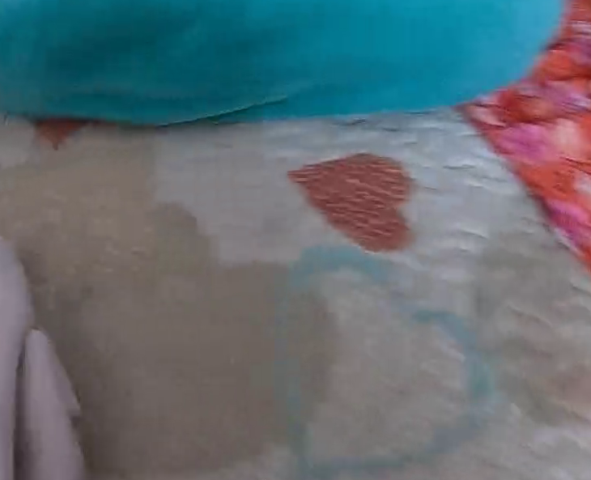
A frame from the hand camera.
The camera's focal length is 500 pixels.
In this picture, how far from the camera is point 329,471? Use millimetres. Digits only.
150
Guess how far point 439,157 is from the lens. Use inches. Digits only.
9.9
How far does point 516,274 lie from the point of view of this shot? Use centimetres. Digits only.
20.8
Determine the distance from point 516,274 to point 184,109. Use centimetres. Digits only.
16.8
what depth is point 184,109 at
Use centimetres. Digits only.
23.4
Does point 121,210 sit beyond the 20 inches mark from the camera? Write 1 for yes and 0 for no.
0
